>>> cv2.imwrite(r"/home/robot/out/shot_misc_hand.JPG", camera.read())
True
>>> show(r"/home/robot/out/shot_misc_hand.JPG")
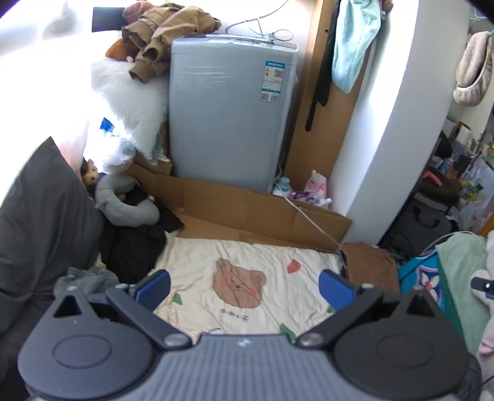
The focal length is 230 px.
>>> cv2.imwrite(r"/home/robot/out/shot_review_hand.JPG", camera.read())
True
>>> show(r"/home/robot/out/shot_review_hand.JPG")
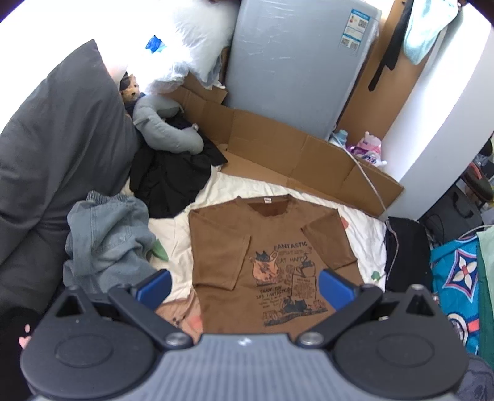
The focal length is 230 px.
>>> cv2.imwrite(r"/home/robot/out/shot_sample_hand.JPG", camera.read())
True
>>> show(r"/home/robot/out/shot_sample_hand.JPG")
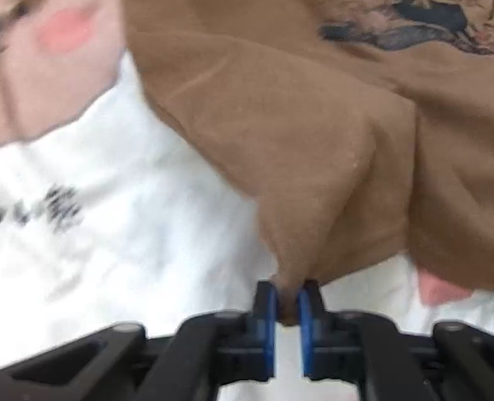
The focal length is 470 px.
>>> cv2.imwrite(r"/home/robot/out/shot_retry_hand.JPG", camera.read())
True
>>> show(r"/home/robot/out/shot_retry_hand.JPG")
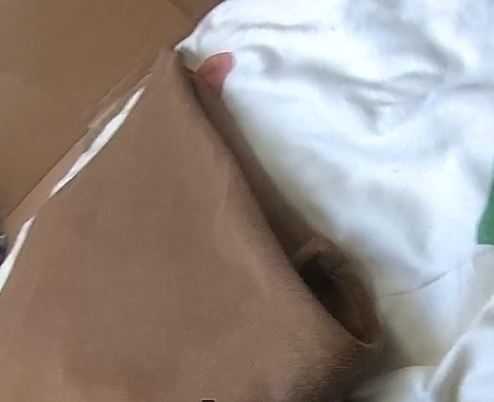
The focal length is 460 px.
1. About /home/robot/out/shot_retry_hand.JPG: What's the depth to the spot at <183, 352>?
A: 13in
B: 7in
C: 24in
B
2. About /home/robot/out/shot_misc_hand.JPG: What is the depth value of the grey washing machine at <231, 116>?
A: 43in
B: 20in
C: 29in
C
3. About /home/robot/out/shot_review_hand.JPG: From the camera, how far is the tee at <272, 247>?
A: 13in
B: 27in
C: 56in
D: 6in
B
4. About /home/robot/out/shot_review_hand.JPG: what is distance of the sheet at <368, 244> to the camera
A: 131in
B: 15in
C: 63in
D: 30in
D
